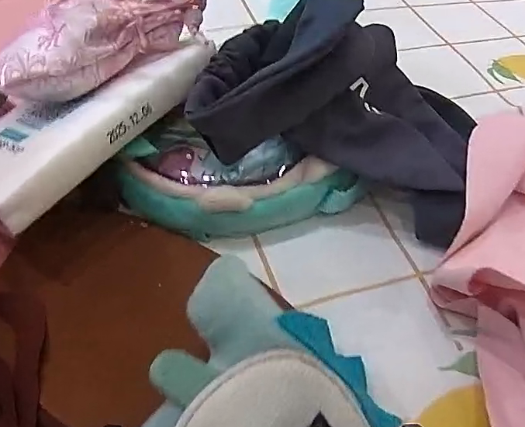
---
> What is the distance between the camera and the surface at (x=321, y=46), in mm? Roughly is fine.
Approximately 177mm.
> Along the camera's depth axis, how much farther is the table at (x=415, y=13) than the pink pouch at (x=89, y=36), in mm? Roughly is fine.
Approximately 150mm.
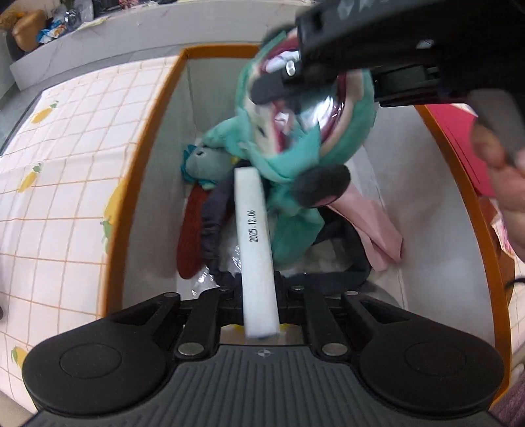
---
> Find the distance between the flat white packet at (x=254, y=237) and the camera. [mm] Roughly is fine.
Approximately 108mm.
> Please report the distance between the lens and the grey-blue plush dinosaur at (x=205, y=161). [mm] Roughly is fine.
Approximately 217mm.
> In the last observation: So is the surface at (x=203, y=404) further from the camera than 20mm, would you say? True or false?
True.
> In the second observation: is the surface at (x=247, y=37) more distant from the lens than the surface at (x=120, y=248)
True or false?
True.
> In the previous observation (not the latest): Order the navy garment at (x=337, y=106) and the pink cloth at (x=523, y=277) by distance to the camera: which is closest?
The pink cloth.
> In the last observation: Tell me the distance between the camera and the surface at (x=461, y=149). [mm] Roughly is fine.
Approximately 153mm.
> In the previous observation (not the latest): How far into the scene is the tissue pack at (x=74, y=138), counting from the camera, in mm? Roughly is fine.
Approximately 181mm.
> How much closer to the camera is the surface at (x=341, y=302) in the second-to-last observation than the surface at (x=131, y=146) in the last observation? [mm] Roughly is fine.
71mm.
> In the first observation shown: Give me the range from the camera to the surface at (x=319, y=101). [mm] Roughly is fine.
Approximately 189mm.
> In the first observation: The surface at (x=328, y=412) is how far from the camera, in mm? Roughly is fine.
Approximately 121mm.
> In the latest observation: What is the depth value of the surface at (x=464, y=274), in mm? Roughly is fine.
Approximately 135mm.
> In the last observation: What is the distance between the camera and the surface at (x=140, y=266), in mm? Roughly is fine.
Approximately 129mm.
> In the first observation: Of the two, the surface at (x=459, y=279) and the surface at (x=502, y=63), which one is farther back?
The surface at (x=502, y=63).
